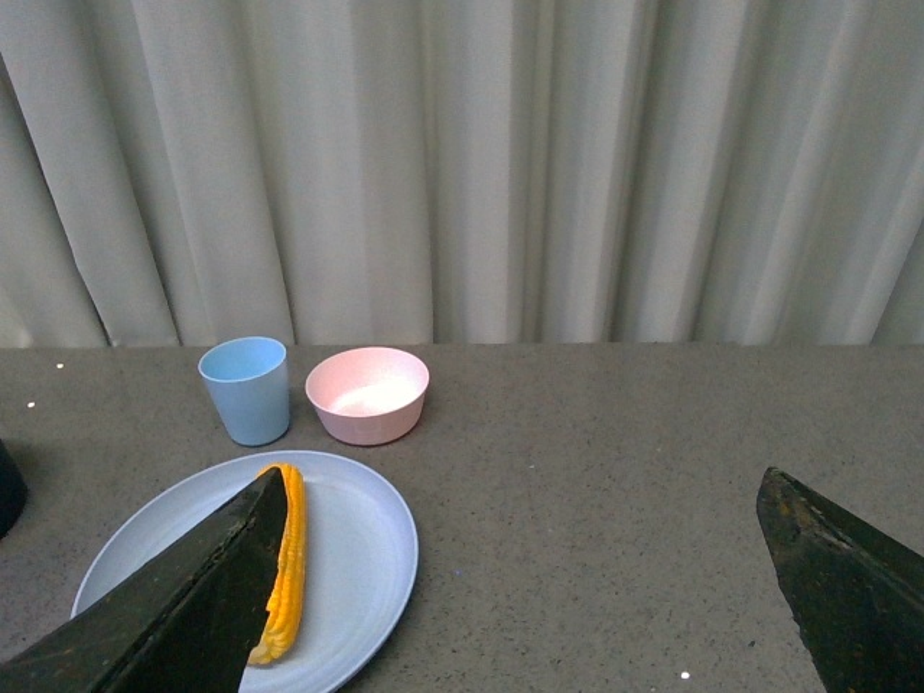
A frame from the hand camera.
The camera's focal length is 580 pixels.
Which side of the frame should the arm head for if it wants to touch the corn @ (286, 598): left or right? left
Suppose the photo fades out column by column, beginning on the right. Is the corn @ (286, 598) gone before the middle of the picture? no
